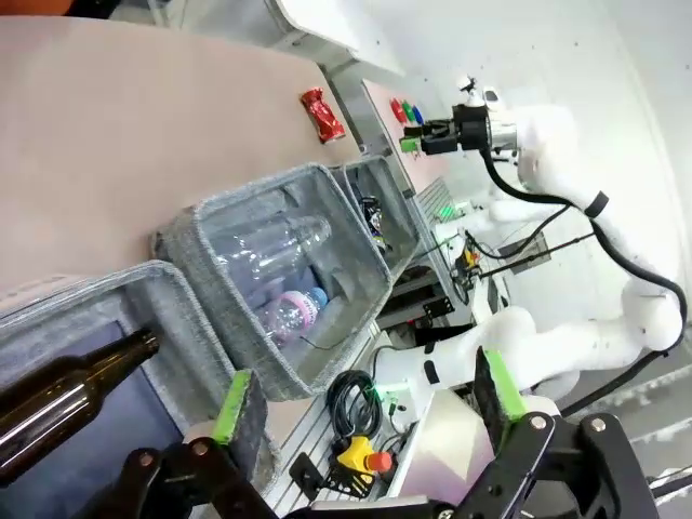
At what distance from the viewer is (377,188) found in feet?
2.885

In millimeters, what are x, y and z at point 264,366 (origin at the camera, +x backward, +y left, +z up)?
(-354, 77, -94)

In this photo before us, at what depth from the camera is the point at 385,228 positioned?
90.0 cm

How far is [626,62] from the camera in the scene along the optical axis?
90.54 inches

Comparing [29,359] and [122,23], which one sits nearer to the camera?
[29,359]

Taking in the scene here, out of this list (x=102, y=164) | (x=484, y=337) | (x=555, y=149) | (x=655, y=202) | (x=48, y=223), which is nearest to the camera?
(x=48, y=223)

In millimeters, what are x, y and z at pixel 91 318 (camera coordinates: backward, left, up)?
(-287, 221, -46)

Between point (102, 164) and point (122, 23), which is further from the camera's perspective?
point (122, 23)

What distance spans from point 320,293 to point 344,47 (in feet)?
3.770

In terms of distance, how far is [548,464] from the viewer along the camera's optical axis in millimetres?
87

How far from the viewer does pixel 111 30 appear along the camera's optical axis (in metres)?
0.384

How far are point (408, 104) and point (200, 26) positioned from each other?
1.351 meters

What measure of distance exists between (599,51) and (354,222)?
3.190 m

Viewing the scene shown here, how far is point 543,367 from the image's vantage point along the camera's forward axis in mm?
707

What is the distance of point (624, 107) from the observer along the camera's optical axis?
2.467 meters

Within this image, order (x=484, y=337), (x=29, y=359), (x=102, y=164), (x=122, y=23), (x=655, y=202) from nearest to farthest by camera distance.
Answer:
(x=29, y=359)
(x=102, y=164)
(x=122, y=23)
(x=484, y=337)
(x=655, y=202)

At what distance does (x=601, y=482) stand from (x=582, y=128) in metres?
3.428

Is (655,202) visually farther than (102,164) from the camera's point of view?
Yes

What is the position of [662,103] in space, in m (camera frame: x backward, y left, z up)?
(-2.299, -2.650, 1.365)

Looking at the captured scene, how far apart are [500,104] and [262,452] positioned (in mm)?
684

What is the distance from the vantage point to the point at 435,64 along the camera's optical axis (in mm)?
2905

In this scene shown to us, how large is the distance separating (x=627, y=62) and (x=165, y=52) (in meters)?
3.432

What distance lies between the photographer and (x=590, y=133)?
8.750 ft
